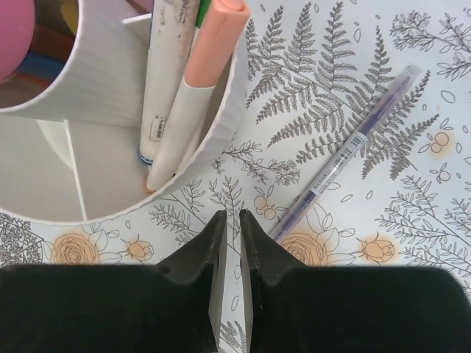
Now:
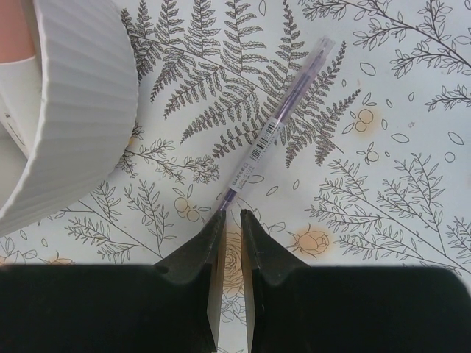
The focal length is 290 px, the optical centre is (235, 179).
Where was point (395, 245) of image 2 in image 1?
[458, 262]
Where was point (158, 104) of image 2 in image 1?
[252, 110]
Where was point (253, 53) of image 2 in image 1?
[344, 73]
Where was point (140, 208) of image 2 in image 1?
[221, 202]
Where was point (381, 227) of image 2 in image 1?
[446, 243]
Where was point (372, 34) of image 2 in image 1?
[455, 67]
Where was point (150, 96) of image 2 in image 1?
[246, 102]
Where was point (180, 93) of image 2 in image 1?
[274, 102]
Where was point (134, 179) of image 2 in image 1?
[220, 175]
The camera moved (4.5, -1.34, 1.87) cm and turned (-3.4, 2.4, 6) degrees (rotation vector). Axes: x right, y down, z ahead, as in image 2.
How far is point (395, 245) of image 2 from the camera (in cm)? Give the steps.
Same point in image 1: (458, 262)
Lens distortion: small
Corrected for the turn = (458, 262) rotated by (3.4, -2.4, -6) degrees = (443, 219)
Parallax in x = 443 - 395 = 48 px
Pixels from centre = 443 - 235 = 208 px
Depth = (focal length * move right - pixels from centre * move ahead) / parallax = (290 * 4.5 - 208 * 1.87) / 48 = (1305 - 388.96) / 48 = 916.04 / 48 = 19.1 cm
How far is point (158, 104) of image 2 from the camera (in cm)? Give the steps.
Same point in image 1: (252, 110)
Lens distortion: small
Corrected for the turn = (252, 110) rotated by (3.4, -2.4, -6) degrees = (232, 91)
Parallax in x = 232 - 158 = 74 px
Pixels from centre = 232 - 235 = -3 px
Depth = (focal length * move right - pixels from centre * move ahead) / parallax = (290 * 4.5 - (-3) * 1.87) / 74 = (1305 - (-5.61)) / 74 = 1310.61 / 74 = 17.7 cm
